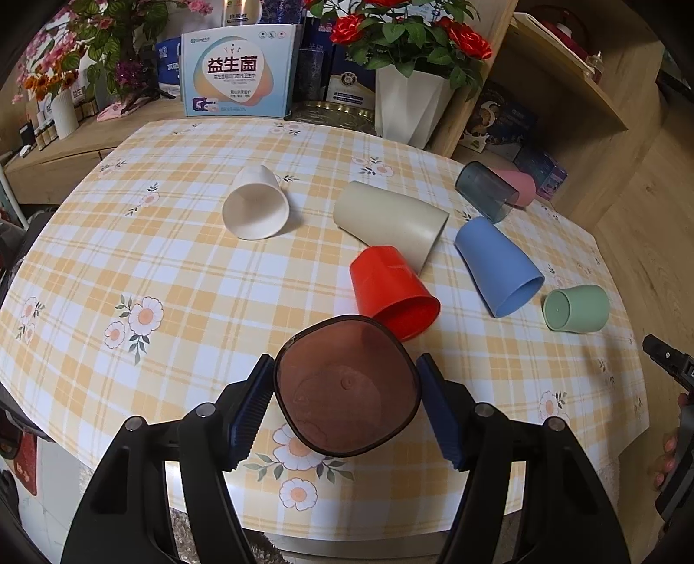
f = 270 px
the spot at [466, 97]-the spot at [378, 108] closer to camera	spot at [466, 97]
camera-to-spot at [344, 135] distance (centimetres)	45
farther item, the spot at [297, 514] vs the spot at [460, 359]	spot at [460, 359]
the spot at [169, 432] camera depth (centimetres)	6
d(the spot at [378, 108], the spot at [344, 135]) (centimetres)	12
